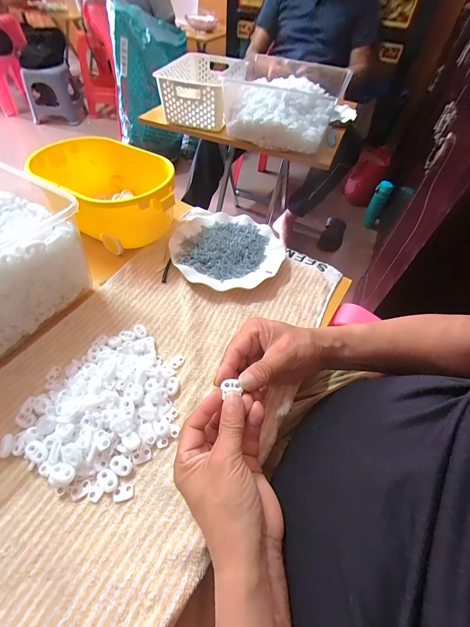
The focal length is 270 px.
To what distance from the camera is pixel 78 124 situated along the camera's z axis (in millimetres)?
2047

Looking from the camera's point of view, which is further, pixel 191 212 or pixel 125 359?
pixel 191 212

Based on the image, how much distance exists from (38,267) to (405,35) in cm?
175.9

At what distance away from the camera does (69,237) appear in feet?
1.072

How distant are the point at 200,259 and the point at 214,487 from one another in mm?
325

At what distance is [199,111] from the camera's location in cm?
75.3

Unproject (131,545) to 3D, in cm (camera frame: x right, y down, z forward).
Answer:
(-9.2, 20.6, 24.4)

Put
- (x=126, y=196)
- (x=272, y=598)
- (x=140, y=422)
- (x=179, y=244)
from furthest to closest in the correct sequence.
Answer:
(x=126, y=196) → (x=179, y=244) → (x=140, y=422) → (x=272, y=598)

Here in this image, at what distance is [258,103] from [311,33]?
81.2cm

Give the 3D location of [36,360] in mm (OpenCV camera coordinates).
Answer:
(-246, 58, 340)

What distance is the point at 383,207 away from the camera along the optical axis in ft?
4.084

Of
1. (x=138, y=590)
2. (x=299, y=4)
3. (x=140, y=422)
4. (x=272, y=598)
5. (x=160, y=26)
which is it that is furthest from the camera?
(x=160, y=26)

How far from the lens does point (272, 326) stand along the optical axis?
0.298 m

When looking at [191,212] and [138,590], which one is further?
[191,212]

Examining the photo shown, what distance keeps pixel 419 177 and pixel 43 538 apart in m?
1.643

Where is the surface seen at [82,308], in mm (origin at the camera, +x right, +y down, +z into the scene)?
(-218, -7, 391)

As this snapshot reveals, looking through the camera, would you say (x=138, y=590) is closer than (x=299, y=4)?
Yes

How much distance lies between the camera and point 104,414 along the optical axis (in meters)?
0.284

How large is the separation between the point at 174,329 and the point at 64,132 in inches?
97.85

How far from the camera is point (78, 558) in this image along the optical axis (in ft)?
0.778

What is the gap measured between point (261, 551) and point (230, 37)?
203.1 cm

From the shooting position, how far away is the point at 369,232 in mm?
1319

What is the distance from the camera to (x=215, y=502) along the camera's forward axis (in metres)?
0.203
